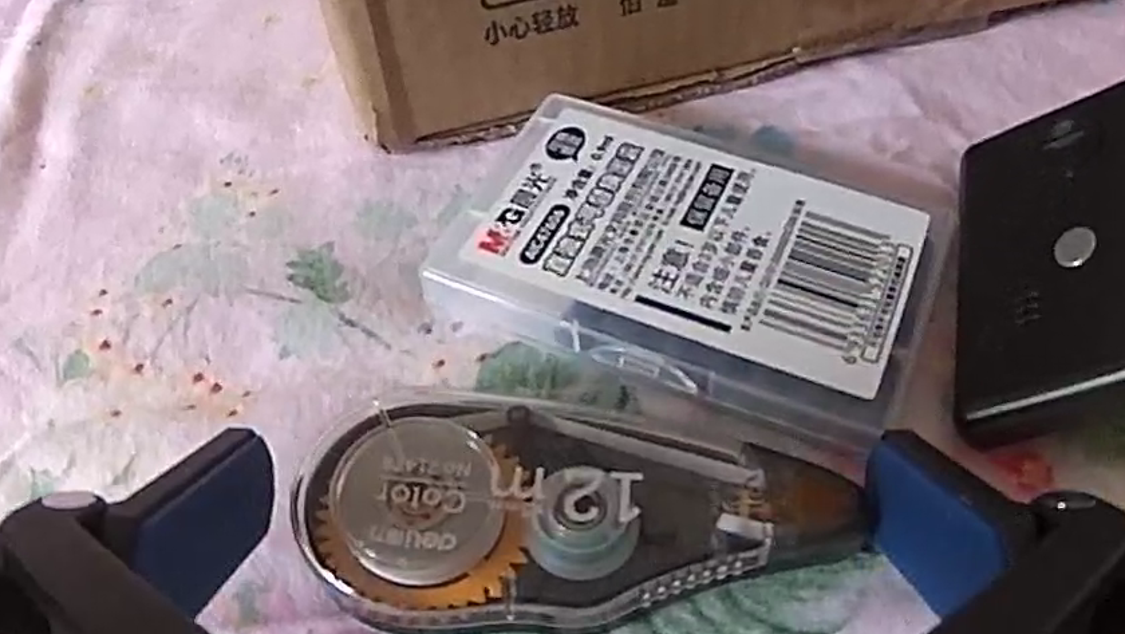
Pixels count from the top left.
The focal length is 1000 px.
If someone meant to list the barcode label at (837, 282) and the gold gear wheel at (481, 585) from left to right but mistakenly went right to left, which would they name first, the barcode label at (837, 282) or the gold gear wheel at (481, 585)? -> the barcode label
If someone named the wrong side of the barcode label at (837, 282) for the gold gear wheel at (481, 585) from the camera's view, which side would the error say: left or right? -> right
Which has less clearance from the photo's top edge, the barcode label at (837, 282) or the gold gear wheel at (481, 585)? -> the barcode label
